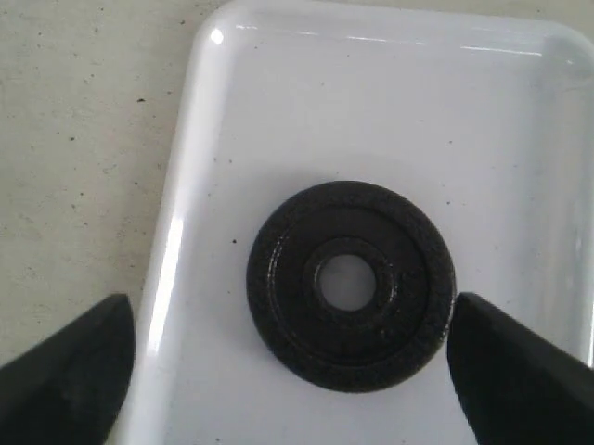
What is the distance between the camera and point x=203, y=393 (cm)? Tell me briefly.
I'd say 22.0 centimetres.
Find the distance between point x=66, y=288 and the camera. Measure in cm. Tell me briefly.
Maybe 24.0 centimetres.
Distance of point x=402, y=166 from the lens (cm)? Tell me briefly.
Point x=402, y=166 sits about 22.3 centimetres away.
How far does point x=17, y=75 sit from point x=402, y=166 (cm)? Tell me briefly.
Roughly 22.2 centimetres.
